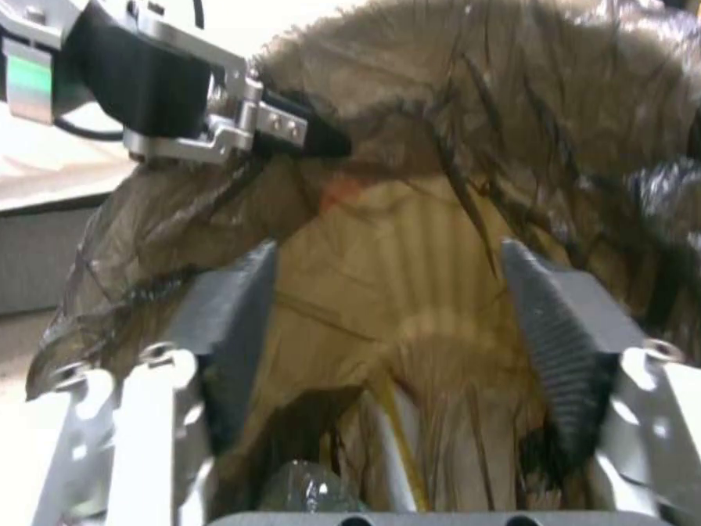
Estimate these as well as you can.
<question>is the spot at pixel 232,241 closer than 370 mm to the camera
(A) No
(B) Yes</question>
<answer>B</answer>
<question>Which is further into the scene, the spot at pixel 204,199 or the spot at pixel 81,51?
(A) the spot at pixel 81,51
(B) the spot at pixel 204,199</question>
<answer>B</answer>
<question>Find the distance between the spot at pixel 324,145 and the camera.
(A) 434 mm
(B) 208 mm</question>
<answer>B</answer>
<question>Can you tell how far the spot at pixel 87,84 is from the camera?
(A) 166 mm
(B) 449 mm
(C) 273 mm</question>
<answer>A</answer>
